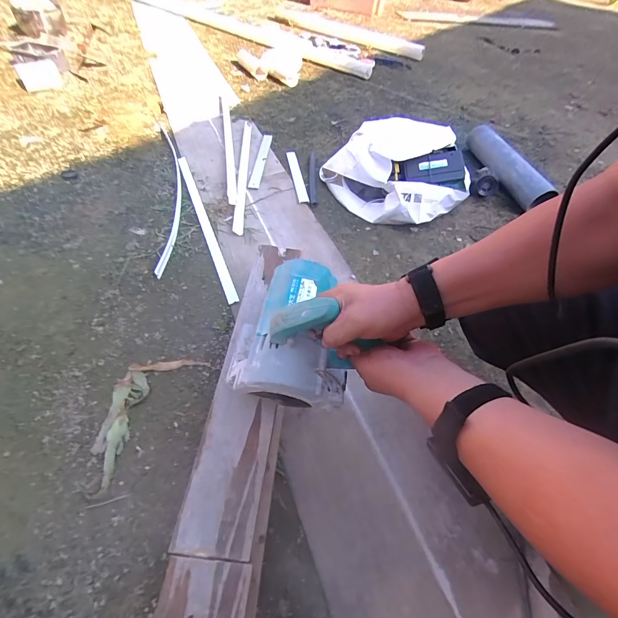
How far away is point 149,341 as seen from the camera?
641 millimetres

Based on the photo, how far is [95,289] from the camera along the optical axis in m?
0.706

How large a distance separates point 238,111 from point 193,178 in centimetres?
45.4

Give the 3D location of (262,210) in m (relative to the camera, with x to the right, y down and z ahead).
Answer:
(-0.126, -0.270, 0.915)

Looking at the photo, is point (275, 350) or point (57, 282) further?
point (57, 282)

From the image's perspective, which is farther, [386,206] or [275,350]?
[386,206]

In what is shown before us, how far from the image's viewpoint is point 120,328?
2.134ft

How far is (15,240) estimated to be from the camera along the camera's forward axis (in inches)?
30.64

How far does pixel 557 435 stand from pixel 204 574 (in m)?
0.360

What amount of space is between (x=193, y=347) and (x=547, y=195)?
992 mm

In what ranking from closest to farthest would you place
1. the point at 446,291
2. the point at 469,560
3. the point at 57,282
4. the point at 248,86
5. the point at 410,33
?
the point at 446,291
the point at 469,560
the point at 57,282
the point at 248,86
the point at 410,33

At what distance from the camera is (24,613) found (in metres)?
0.395

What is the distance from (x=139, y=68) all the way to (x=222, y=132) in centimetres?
76.7

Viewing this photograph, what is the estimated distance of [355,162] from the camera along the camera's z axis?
900 millimetres

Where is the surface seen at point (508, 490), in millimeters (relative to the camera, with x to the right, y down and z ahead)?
(140, 128, 236)

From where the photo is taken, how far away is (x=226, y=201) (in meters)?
0.933

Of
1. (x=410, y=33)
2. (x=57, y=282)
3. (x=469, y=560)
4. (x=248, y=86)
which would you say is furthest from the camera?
(x=410, y=33)

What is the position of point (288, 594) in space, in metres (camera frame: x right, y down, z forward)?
(-0.026, 0.363, 0.426)

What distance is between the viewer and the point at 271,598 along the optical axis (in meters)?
0.422

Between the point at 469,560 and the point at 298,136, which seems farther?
the point at 298,136

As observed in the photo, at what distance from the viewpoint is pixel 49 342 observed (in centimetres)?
62.0

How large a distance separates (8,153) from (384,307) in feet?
4.149

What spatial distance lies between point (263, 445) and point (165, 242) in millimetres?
591
